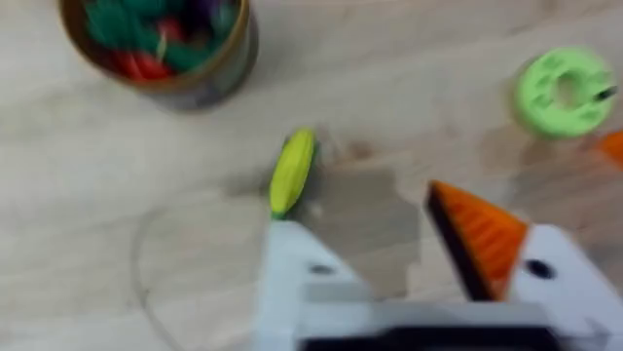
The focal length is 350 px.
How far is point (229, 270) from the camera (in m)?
0.36
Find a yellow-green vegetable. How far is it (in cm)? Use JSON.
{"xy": [291, 171], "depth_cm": 33.2}
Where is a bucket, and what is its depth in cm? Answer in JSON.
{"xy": [156, 44], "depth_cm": 28.2}
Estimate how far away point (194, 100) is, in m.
0.31
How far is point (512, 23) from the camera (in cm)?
37.0
